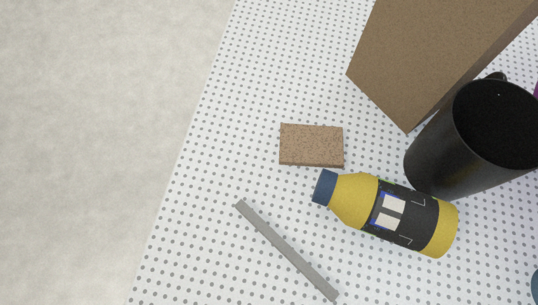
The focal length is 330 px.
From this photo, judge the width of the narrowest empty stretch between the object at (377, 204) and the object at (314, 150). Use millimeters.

15 mm

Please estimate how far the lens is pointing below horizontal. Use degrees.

66 deg

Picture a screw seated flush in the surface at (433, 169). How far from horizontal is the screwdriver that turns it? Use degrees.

3 deg

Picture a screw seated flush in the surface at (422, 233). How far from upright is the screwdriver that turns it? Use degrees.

38 deg

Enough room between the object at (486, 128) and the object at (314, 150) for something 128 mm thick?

no

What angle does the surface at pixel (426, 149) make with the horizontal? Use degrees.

87 deg

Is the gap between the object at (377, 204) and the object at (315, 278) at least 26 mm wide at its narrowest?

yes

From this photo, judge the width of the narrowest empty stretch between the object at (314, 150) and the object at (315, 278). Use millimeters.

49 mm

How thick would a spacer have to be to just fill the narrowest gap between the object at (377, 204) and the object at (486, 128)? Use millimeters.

8 mm

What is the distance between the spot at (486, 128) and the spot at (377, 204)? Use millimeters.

128 mm

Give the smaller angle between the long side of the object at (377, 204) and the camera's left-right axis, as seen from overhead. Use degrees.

21 deg

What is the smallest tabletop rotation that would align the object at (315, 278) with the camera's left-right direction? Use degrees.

44 deg

